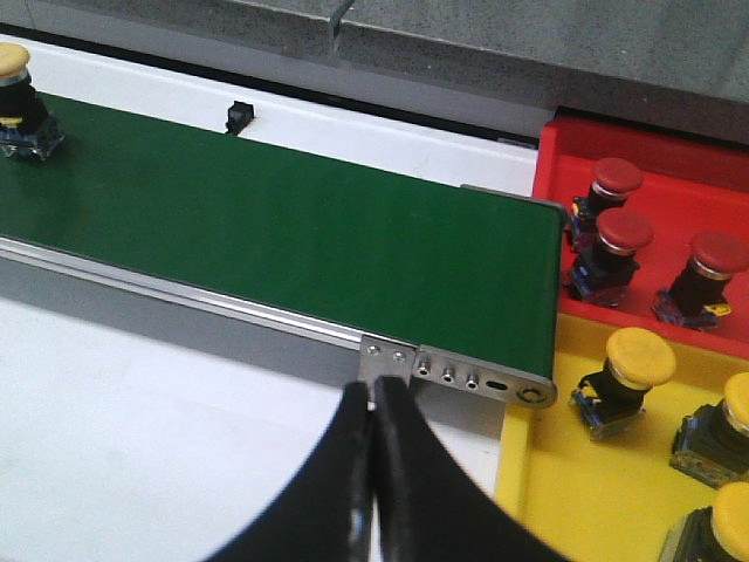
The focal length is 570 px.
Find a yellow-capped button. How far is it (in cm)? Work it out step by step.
Pixel: (737, 386)
Opposite edges: (736, 374), (736, 419)
Span in pixels = 419 - 374 = 45 px
True span ≈ 2.5 cm
Distance from the camera = focal length · true span / span in pixels = 570 · 2.5 / 45 = 31.7 cm
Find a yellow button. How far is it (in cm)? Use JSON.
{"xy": [638, 351], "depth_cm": 32.5}
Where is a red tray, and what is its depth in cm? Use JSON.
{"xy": [693, 192], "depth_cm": 54.8}
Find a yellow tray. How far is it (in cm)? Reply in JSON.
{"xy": [602, 500], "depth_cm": 34.4}
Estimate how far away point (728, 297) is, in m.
0.459
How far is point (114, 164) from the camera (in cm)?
42.4
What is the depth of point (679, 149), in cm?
54.0
